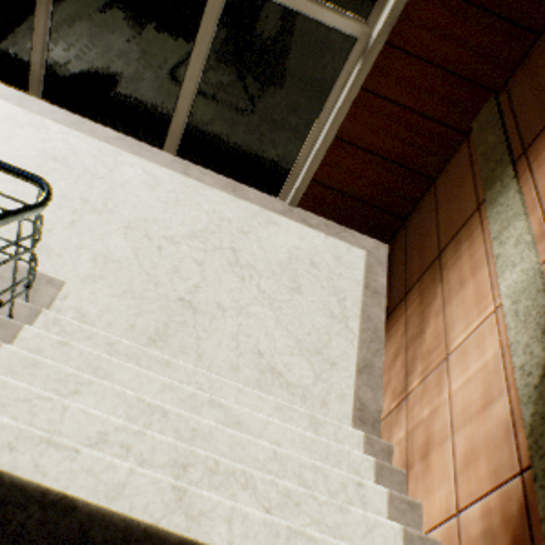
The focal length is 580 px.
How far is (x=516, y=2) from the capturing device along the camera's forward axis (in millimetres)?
4099

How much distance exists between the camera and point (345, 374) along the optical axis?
4487mm

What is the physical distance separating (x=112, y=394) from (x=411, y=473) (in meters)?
1.86

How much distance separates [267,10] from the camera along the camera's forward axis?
4571 millimetres

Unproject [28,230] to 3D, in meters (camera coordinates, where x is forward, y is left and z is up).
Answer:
(4.25, 1.82, 0.32)

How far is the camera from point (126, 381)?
3.37 meters

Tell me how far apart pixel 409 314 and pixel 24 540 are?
3.24m

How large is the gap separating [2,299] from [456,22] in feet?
12.3

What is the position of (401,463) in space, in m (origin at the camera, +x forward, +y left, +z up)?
(3.78, -0.81, -1.20)

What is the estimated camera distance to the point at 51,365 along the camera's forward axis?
3072 mm

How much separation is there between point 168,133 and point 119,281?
1.82m

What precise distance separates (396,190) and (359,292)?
1.00m

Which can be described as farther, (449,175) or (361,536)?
(449,175)

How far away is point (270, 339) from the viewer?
443 cm

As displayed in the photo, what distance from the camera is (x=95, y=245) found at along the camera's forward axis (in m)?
4.40

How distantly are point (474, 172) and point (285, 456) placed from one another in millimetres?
2566

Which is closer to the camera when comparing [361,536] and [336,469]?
[361,536]

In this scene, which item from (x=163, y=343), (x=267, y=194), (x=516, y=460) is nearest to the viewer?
(x=516, y=460)

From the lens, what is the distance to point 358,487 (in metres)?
3.29

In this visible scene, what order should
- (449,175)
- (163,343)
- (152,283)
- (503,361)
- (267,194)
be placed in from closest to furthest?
(503,361) < (163,343) < (152,283) < (449,175) < (267,194)

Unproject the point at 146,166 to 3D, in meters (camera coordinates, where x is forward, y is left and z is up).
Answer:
(5.21, 1.15, 0.97)

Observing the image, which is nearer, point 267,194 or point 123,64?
point 123,64

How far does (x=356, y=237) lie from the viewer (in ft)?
18.6
